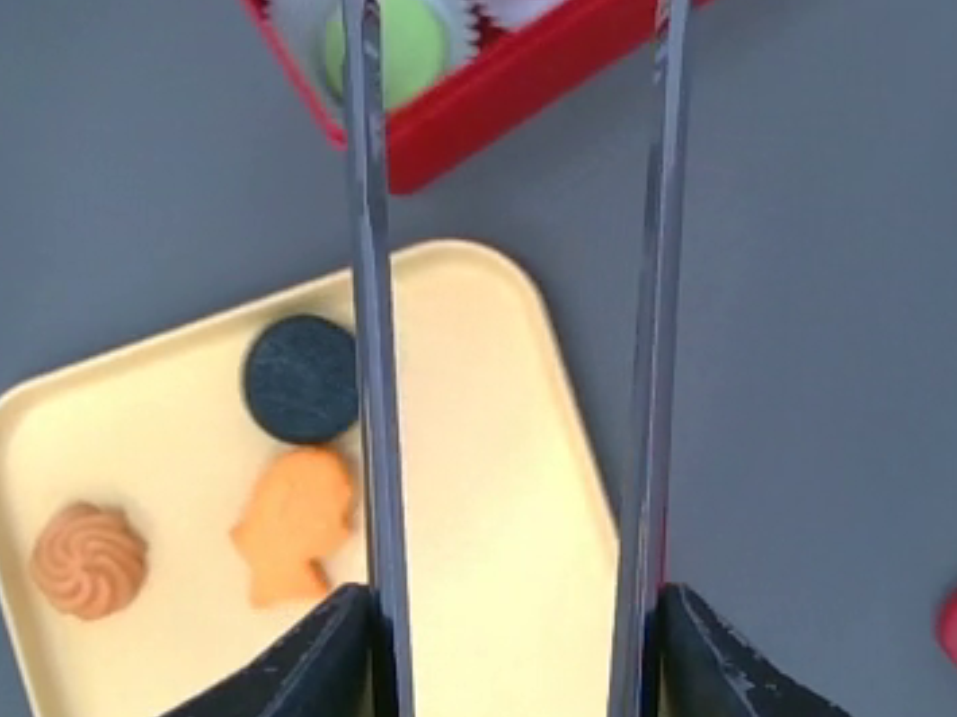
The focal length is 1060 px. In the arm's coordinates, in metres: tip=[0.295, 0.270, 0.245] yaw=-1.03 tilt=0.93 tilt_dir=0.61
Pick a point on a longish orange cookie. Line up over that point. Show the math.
Longish orange cookie: pixel (292, 526)
Where the gripper would land: (580, 557)
Error right in the picture ≈ -0.099 m
Error up in the picture ≈ 0.009 m
Picture right, in the arm's axes = (cos(yaw), sin(yaw)) = (cos(-1.03), sin(-1.03)) = (0.515, -0.857)
Picture up, in the arm's axes = (-sin(yaw), cos(yaw)) = (0.857, 0.515)
Move = error right * picture right + error up * picture up = -0.099 * (0.515, -0.857) + 0.009 * (0.857, 0.515) = (-0.043, 0.089) m
Target = tip + move = (0.295, 0.270) + (-0.043, 0.089) = (0.252, 0.359) m
Length of the move = sqrt((-0.043)^2 + 0.089^2) = 0.099 m
Lined up already (within 0.02 m)? 0.099 >= 0.02, so no
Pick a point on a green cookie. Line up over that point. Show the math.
Green cookie: pixel (413, 33)
Where the gripper would land: (580, 557)
Error right in the picture ≈ -0.056 m
Error up in the picture ≈ 0.177 m
Picture right, in the arm's axes = (cos(yaw), sin(yaw)) = (cos(-1.03), sin(-1.03)) = (0.515, -0.857)
Picture up, in the arm's axes = (-sin(yaw), cos(yaw)) = (0.857, 0.515)
Move = error right * picture right + error up * picture up = -0.056 * (0.515, -0.857) + 0.177 * (0.857, 0.515) = (0.123, 0.139) m
Target = tip + move = (0.295, 0.270) + (0.123, 0.139) = (0.418, 0.409) m
Length of the move = sqrt(0.123^2 + 0.139^2) = 0.186 m
Lined up already (within 0.02 m)? 0.186 >= 0.02, so no
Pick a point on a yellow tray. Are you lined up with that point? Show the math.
Yellow tray: pixel (144, 427)
Where the gripper would land: (580, 557)
Error right in the picture ≈ -0.160 m
Error up in the picture ≈ 0.046 m
Picture right, in the arm's axes = (cos(yaw), sin(yaw)) = (cos(-1.03), sin(-1.03)) = (0.515, -0.857)
Picture up, in the arm's axes = (-sin(yaw), cos(yaw)) = (0.857, 0.515)
Move = error right * picture right + error up * picture up = -0.160 * (0.515, -0.857) + 0.046 * (0.857, 0.515) = (-0.043, 0.161) m
Target = tip + move = (0.295, 0.270) + (-0.043, 0.161) = (0.252, 0.431) m
Length of the move = sqrt((-0.043)^2 + 0.161^2) = 0.167 m
Lined up (within 0.02 m)? 0.167 >= 0.02, so no
